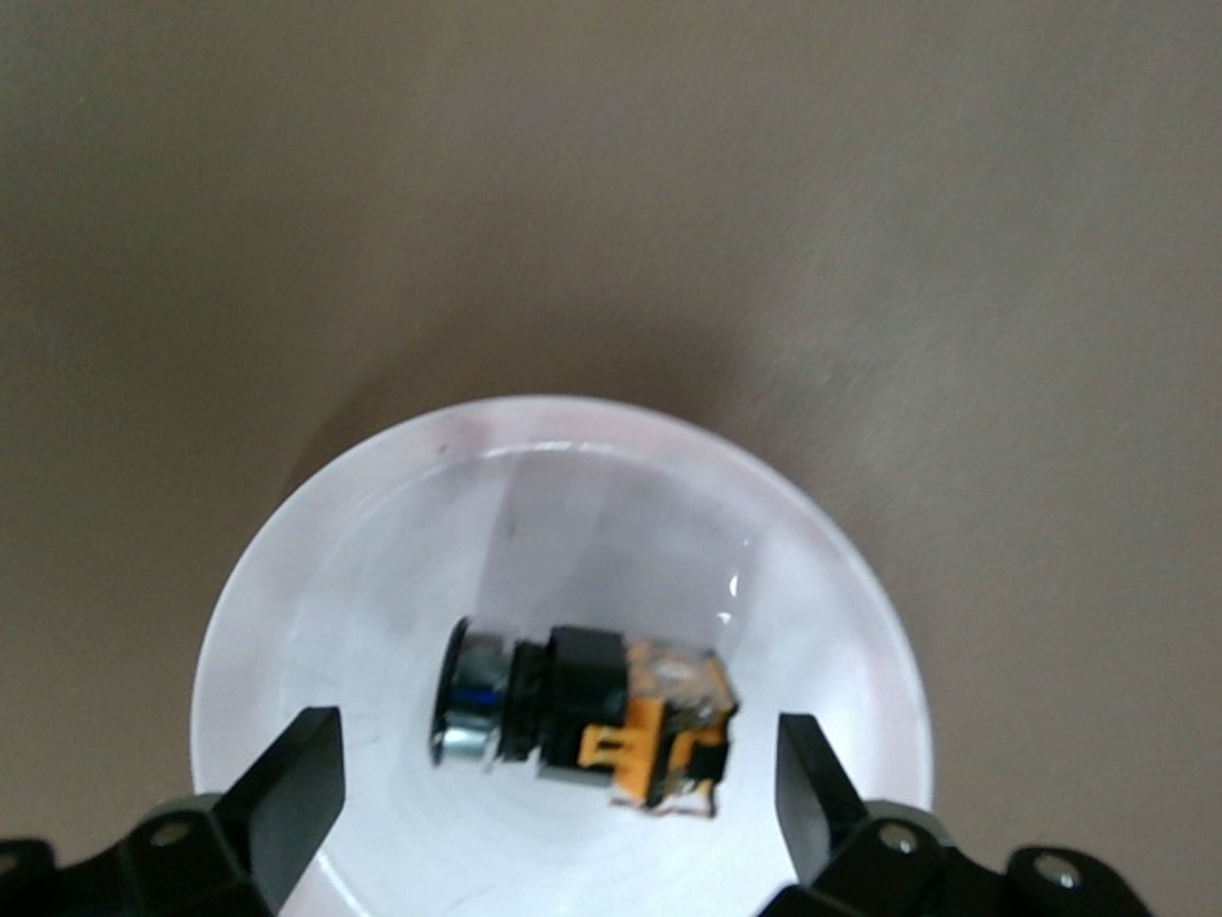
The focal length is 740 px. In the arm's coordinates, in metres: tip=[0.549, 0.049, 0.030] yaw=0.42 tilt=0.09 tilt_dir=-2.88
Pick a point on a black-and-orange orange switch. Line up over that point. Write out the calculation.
Black-and-orange orange switch: at (590, 715)
Going straight down, the gripper lands at: (567, 729)
Offset right in the image ~ 0.005 m
Offset up in the image ~ 0.003 m
Image right, in the arm's axes = (cos(yaw), sin(yaw)) = (cos(0.42), sin(0.42)) = (0.913, 0.408)
Image up, in the arm's axes = (-sin(yaw), cos(yaw)) = (-0.408, 0.913)
Move = offset right * image right + offset up * image up = 0.005 * (0.913, 0.408) + 0.003 * (-0.408, 0.913) = (0.003, 0.005) m
New position = tip + move = (0.549, 0.049) + (0.003, 0.005) = (0.552, 0.054) m
Distance to move = sqrt(0.003**2 + 0.005**2) = 0.006 m
Lined up before the move (within 0.02 m)? 0.006 < 0.02, so yes
